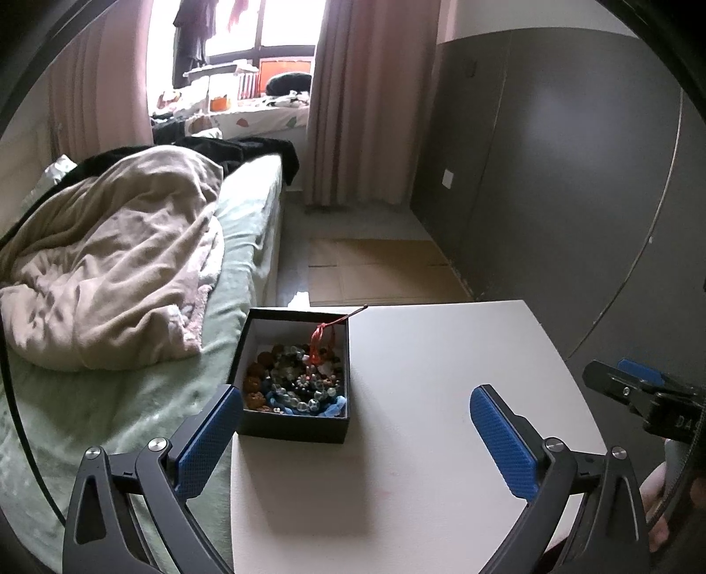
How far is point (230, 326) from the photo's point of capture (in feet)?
1.11

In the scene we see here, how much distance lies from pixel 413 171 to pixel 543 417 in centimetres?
162.4

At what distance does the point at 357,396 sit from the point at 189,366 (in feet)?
0.65

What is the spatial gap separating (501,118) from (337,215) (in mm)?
1062

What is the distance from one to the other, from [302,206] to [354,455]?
5.294ft

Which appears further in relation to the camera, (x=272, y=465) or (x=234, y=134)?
(x=234, y=134)

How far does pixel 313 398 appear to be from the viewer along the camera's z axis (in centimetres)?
23.8

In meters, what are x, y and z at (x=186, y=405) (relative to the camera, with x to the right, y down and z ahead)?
(-0.180, 0.105, 0.238)

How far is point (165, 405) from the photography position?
0.23 m

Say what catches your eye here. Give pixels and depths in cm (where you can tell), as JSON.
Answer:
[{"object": "red cord", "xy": [319, 338]}, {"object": "open box", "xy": [294, 380], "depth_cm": 25.3}, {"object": "white bench", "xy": [441, 398], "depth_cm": 27.8}, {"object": "bed", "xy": [133, 398], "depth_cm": 22.2}]

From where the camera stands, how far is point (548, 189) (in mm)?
628

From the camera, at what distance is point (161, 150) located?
1.424 ft

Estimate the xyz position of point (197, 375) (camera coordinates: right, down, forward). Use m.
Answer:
(-0.181, 0.079, 0.269)

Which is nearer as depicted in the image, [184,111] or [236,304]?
[236,304]

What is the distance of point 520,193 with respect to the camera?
29.85 inches

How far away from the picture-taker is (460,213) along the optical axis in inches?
45.50

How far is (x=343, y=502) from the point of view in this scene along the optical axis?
191 millimetres
